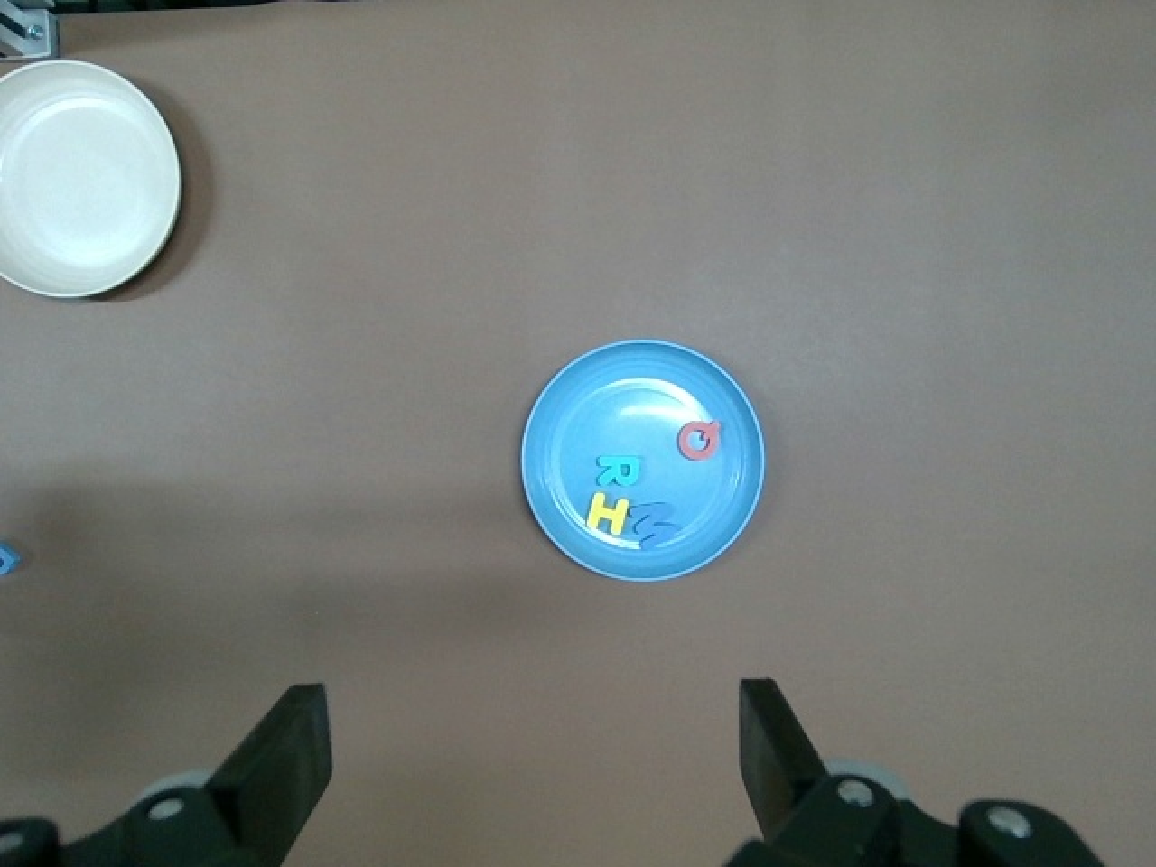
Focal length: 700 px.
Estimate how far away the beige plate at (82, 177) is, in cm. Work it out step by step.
Real size ≈ 19.5 cm
Edge pixels: (91, 64), (91, 295)
Size in the image = 295 - 64 = 231 px
Distance from the camera = focal length × real size / size in the image = 700 × 19.5 / 231 = 59.1 cm
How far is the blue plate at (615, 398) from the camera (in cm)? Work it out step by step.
Real size ≈ 19.9 cm
Edge pixels: (521, 461), (764, 461)
Size in the image = 764 - 521 = 243 px
Distance from the camera = focal length × real size / size in the image = 700 × 19.9 / 243 = 57.3 cm
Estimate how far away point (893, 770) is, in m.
0.591
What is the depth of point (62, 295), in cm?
59.5
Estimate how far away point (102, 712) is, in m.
0.628
